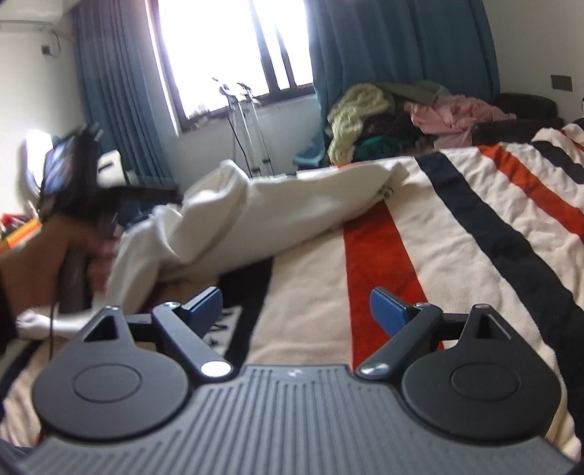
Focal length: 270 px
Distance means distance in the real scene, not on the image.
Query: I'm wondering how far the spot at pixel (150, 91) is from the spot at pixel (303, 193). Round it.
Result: 194 centimetres.
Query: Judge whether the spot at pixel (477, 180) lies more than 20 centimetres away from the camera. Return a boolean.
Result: True
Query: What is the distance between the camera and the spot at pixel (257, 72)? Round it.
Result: 176 centimetres.
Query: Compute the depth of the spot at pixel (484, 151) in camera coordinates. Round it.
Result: 60 centimetres.
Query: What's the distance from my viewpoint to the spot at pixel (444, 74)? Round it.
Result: 145 centimetres.
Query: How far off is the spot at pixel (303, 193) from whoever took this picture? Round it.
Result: 50 centimetres.
